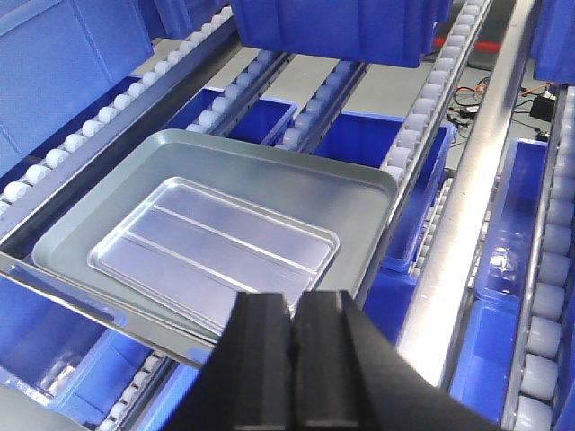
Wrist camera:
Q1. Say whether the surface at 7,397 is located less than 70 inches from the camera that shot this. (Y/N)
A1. Y

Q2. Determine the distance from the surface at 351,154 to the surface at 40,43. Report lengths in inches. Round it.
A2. 31 inches

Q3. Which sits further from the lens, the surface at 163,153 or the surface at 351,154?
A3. The surface at 351,154

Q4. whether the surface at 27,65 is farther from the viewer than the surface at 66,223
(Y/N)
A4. Y

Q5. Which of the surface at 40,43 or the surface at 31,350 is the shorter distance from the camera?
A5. The surface at 40,43

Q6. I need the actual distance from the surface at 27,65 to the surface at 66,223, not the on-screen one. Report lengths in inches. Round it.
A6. 10 inches

